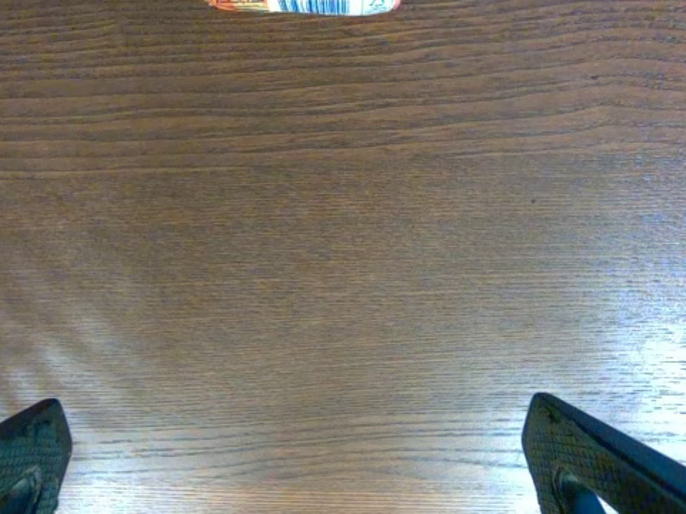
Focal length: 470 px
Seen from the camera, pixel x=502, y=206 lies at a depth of 21 centimetres.
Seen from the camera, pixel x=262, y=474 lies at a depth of 25 centimetres.
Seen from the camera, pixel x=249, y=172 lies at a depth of 20 centimetres.
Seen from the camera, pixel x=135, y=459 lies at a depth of 25 centimetres.
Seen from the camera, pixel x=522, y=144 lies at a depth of 20 centimetres.
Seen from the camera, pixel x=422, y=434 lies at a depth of 24 centimetres.
